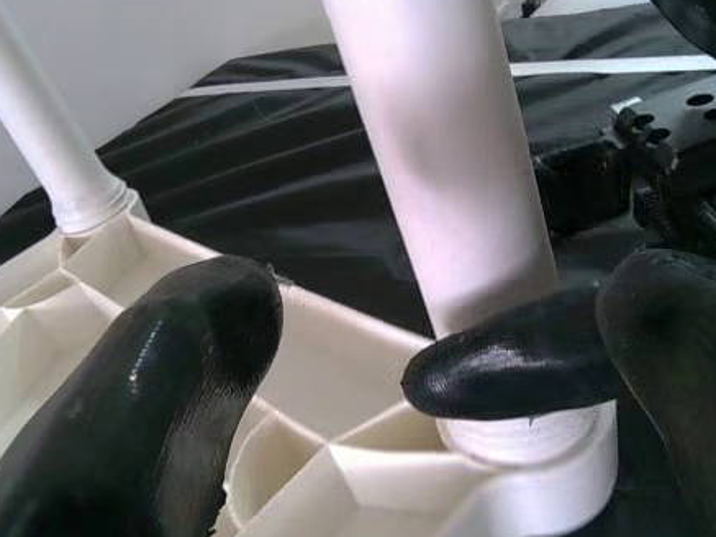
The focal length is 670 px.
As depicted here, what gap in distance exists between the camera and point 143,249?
406 mm

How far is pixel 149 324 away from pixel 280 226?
1.290 feet

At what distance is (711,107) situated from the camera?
158 mm

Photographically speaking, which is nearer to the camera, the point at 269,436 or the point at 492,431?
the point at 492,431

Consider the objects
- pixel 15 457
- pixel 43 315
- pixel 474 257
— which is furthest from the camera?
pixel 43 315

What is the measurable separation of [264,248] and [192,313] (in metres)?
0.37

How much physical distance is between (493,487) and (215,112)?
0.60 m

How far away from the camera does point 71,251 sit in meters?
0.44

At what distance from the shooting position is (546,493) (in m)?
0.20

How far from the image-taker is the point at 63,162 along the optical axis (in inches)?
16.00

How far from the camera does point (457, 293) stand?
176 millimetres

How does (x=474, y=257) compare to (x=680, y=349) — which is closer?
(x=680, y=349)

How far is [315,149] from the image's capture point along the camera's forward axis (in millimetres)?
551

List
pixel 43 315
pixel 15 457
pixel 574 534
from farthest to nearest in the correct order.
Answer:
pixel 43 315
pixel 574 534
pixel 15 457

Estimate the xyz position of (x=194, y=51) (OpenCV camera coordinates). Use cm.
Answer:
(-21.3, -28.2, 86.6)

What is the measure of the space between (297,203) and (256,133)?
0.17m

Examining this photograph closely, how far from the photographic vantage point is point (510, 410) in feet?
0.49

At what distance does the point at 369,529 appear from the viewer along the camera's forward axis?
21.3 cm

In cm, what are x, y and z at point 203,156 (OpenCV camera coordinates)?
(-14.3, -10.4, 62.1)

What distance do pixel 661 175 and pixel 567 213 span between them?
5.3cm

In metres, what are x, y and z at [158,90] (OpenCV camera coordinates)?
(-0.249, -0.222, 0.834)

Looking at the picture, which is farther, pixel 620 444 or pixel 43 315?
pixel 43 315

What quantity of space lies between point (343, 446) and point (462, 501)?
0.137 feet
